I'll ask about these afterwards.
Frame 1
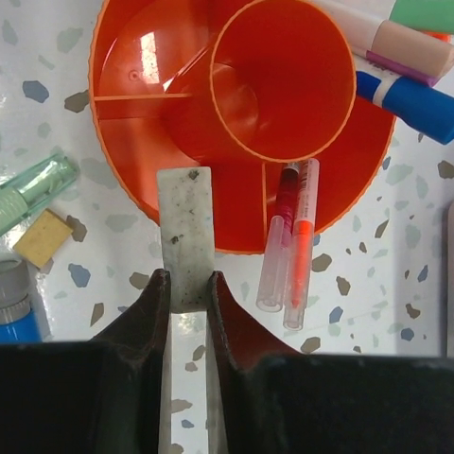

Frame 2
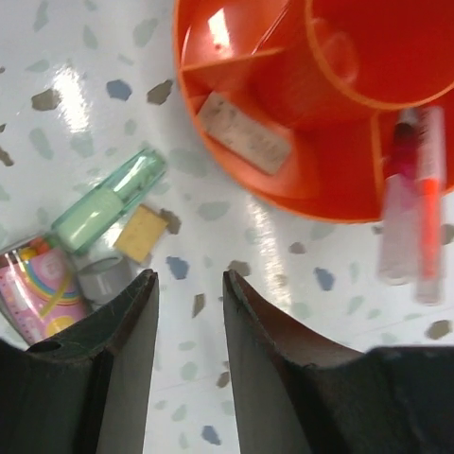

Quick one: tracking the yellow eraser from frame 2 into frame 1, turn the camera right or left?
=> left
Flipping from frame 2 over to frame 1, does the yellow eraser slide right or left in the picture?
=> left
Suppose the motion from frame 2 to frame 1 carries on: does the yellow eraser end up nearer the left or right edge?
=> left
